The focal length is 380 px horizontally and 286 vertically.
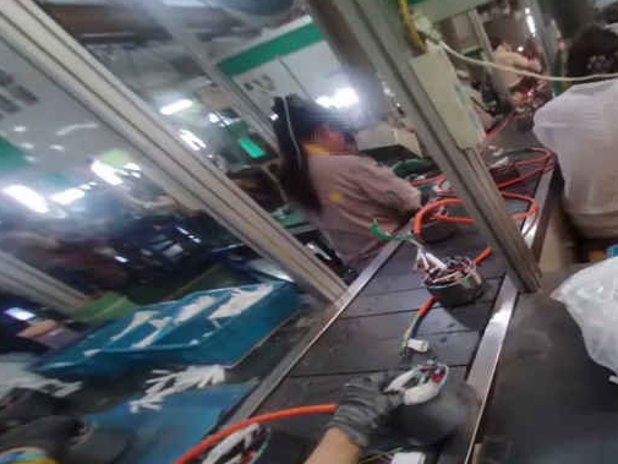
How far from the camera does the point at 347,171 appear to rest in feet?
4.858

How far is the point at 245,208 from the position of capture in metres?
1.021

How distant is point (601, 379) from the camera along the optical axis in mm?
366

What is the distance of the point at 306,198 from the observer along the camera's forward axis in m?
1.695

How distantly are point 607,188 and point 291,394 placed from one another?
1.022 m

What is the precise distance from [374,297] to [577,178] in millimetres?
729

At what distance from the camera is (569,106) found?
0.957 meters

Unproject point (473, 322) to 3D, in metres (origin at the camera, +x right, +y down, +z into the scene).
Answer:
(0.262, 0.205, 0.665)

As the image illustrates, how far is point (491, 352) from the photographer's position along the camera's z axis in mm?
547

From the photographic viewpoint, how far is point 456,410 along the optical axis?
439 mm

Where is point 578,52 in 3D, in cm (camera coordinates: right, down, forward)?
(67.0, -67.4, 99.2)

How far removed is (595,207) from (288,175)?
110.0 cm

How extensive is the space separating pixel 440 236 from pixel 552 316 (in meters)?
0.688

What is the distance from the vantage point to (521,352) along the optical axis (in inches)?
19.96

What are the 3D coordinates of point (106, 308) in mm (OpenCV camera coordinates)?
(-688, 408, 2009)

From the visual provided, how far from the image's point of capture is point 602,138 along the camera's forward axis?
90.1 centimetres
